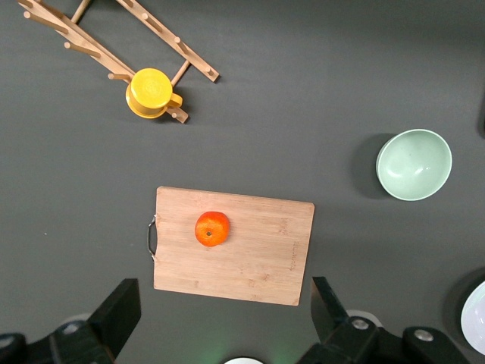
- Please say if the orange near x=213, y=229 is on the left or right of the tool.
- Confirmed: left.
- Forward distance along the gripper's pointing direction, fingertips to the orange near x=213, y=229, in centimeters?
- That'd be 40.2 centimeters.
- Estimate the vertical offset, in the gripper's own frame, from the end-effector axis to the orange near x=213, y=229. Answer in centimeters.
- You'd move 5.9 centimeters down.
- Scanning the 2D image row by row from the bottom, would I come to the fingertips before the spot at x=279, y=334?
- No.
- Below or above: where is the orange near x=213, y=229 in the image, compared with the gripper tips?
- The orange near x=213, y=229 appears above the gripper tips in the image.
